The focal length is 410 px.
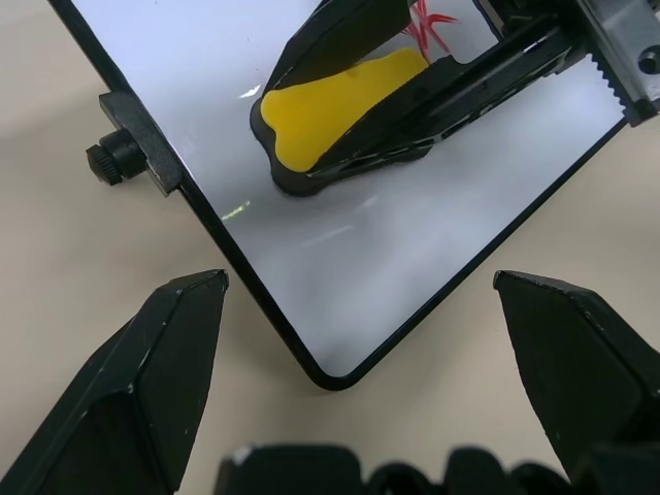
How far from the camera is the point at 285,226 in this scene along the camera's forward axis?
0.130m

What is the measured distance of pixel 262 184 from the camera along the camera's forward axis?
13.1cm

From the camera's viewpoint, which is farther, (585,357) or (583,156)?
(583,156)

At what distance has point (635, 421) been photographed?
0.061 meters

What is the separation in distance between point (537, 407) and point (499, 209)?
0.094 metres

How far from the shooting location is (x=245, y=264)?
0.124 meters

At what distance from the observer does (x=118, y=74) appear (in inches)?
4.56

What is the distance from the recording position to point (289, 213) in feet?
0.433

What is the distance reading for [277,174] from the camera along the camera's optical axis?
0.127 meters

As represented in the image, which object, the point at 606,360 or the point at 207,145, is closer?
the point at 606,360

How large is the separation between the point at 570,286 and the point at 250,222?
8.8cm

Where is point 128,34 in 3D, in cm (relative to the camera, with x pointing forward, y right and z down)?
(11.8, -5.9, -6.3)

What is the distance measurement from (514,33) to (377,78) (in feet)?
0.142

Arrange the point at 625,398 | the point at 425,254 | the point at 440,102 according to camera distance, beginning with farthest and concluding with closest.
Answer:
the point at 425,254
the point at 440,102
the point at 625,398

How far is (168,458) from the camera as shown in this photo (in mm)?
68

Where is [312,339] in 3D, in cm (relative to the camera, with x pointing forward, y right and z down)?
(12.6, -0.5, 2.8)

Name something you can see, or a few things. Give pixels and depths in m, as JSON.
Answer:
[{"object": "small black side knob", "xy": [113, 160], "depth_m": 0.110}]

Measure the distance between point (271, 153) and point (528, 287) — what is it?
81 millimetres
